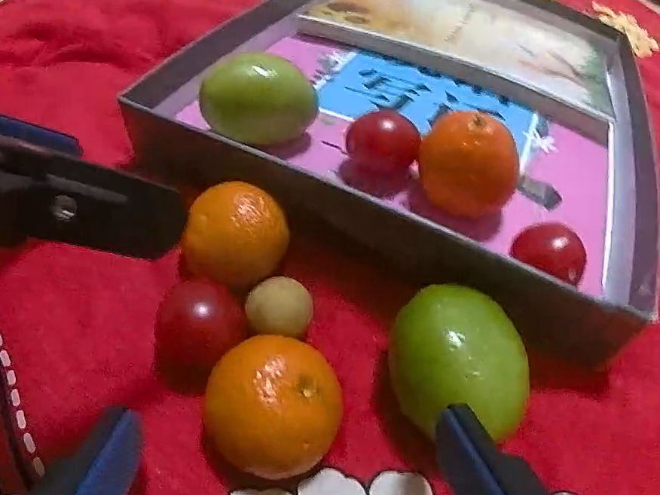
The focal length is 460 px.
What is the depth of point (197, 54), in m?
0.212
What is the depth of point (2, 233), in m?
0.069
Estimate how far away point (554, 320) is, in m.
0.135
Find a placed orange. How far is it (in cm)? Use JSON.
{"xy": [273, 397], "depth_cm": 12.3}
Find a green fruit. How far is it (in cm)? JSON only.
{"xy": [456, 349], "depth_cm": 12.4}
